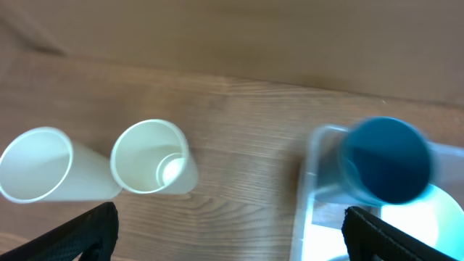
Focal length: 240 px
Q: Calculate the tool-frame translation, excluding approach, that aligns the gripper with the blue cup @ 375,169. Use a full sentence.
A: The sideways and vertical offset from the gripper's axis to the blue cup @ 375,169 is 18.8 cm right and 10.8 cm down.
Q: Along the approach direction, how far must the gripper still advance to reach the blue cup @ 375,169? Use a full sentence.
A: The forward distance from the fingertips along the approach axis to the blue cup @ 375,169 is 18.3 cm.
